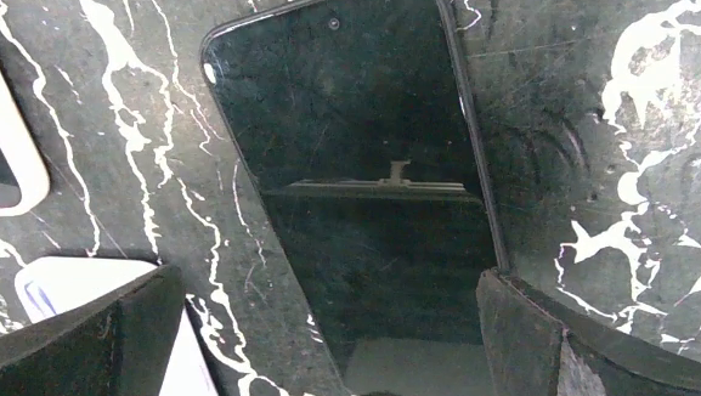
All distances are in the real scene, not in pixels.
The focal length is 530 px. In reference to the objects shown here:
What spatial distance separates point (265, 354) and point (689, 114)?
0.559 feet

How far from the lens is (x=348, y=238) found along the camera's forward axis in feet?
0.56

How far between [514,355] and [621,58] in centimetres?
7.6

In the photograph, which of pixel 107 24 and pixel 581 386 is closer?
pixel 581 386

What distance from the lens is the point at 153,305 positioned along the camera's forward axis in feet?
0.42

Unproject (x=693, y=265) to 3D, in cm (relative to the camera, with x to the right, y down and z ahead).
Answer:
(9.9, 1.9, 14.9)

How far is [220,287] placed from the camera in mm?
204

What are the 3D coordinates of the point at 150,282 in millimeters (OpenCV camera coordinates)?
(-48, 20, 127)

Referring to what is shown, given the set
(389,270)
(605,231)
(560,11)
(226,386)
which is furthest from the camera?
(226,386)

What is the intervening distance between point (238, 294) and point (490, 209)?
104mm

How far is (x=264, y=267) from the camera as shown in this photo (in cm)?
19.3

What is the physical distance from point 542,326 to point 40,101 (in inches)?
6.93

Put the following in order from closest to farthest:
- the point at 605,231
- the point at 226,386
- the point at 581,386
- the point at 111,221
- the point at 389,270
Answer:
the point at 581,386 < the point at 605,231 < the point at 389,270 < the point at 111,221 < the point at 226,386

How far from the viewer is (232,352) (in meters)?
0.22

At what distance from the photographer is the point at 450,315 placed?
0.581 ft

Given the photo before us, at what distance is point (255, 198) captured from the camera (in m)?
0.18

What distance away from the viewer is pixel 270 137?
15.9cm

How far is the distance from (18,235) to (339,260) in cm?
14.3

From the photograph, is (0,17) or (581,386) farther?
(0,17)

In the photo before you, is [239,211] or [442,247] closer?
[442,247]

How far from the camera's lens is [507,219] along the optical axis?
0.16m

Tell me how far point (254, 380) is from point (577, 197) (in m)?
0.15

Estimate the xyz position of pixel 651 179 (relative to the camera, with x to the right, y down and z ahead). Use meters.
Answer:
(0.081, -0.005, 0.141)
